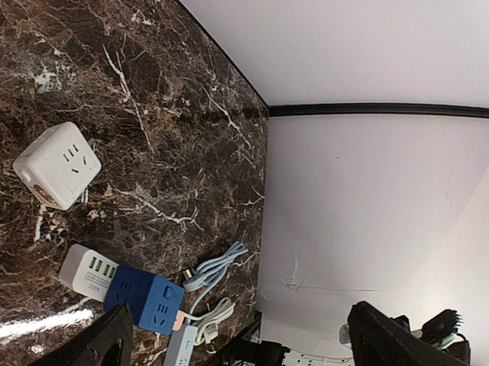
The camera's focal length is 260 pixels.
### Starting at the camera, which would the arm touch after the longer straight move, the white power strip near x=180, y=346 or the blue plug block near x=153, y=299?
The white power strip

### Suppose a hand presses on the camera-view left side of the blue plug block near x=153, y=299 and shoves it sideways; will the blue plug block near x=153, y=299 go toward the gripper or away from the gripper?
Toward the gripper

### Would the lens need a longer focus distance for the blue plug block near x=153, y=299 than for the white power strip?
No

### If you stood in front of the camera facing into its lens, which hand would be on the side of the blue plug block near x=153, y=299: left or right?
Right

